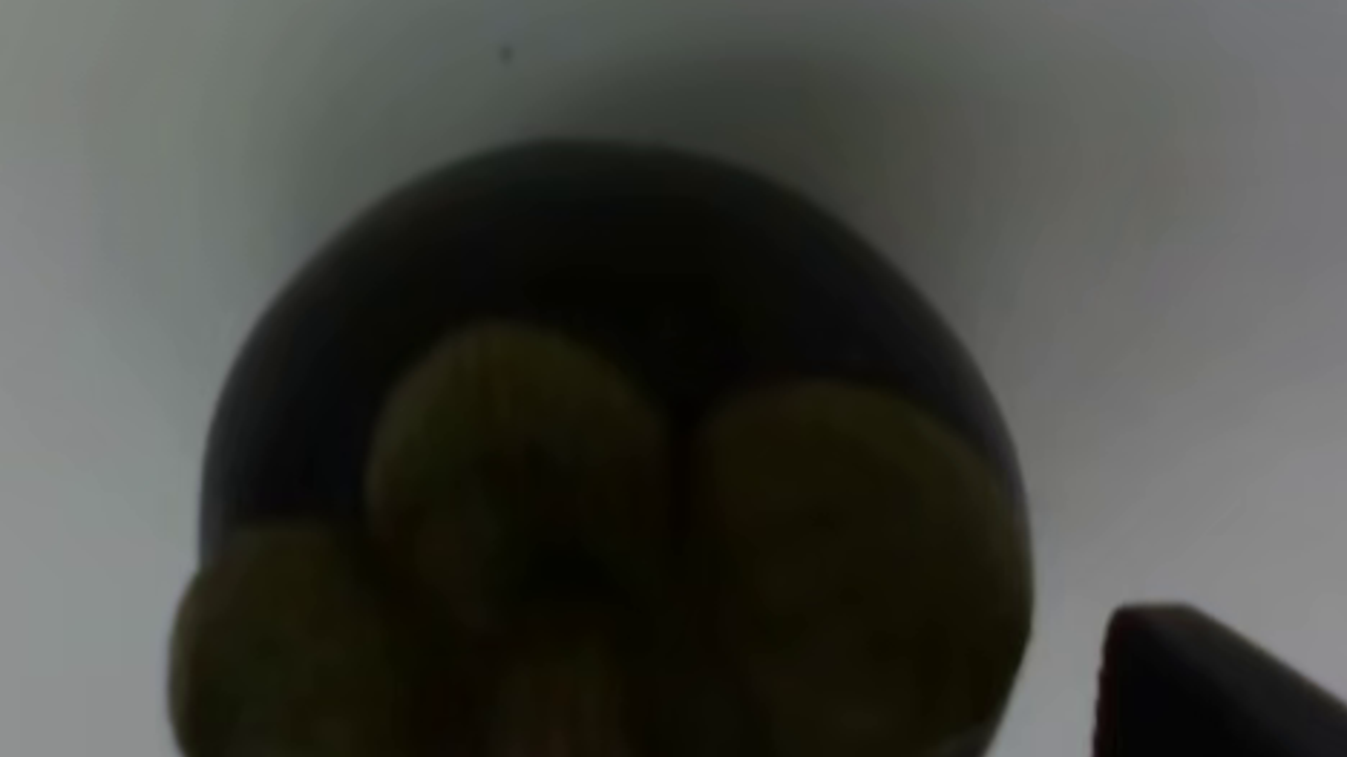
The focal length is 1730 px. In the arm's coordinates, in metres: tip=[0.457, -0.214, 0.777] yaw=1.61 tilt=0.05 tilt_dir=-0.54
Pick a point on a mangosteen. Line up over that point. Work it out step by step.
Mangosteen: at (605, 551)
Where the gripper would land: (494, 682)
Offset right in the picture ≈ 0.008 m
Offset up in the picture ≈ 0.007 m
Picture right, in the arm's axes = (cos(yaw), sin(yaw)) = (cos(1.61), sin(1.61)) = (-0.039, 0.999)
Picture up, in the arm's axes = (-sin(yaw), cos(yaw)) = (-0.999, -0.039)
Move = offset right × picture right + offset up × picture up = 0.008 × (-0.039, 0.999) + 0.007 × (-0.999, -0.039) = (-0.007, 0.008) m
Goal = tip + move = (0.457, -0.214) + (-0.007, 0.008) = (0.450, -0.206) m
Distance to move = √((-0.007)² + 0.008²) = 0.011 m
Lined up to begin with (within 0.02 m)? 0.011 < 0.02, so yes
